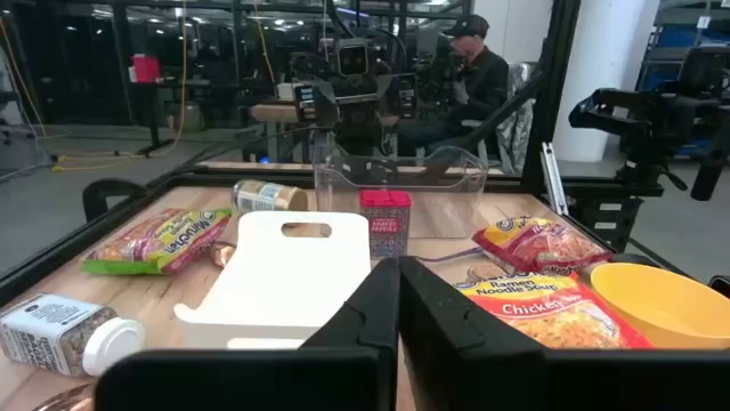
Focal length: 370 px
The jar @ column 66, row 336, left of the hand or right of it?
Left.
Give me the range from the camera to the jar @ column 66, row 336.
28.2 centimeters.
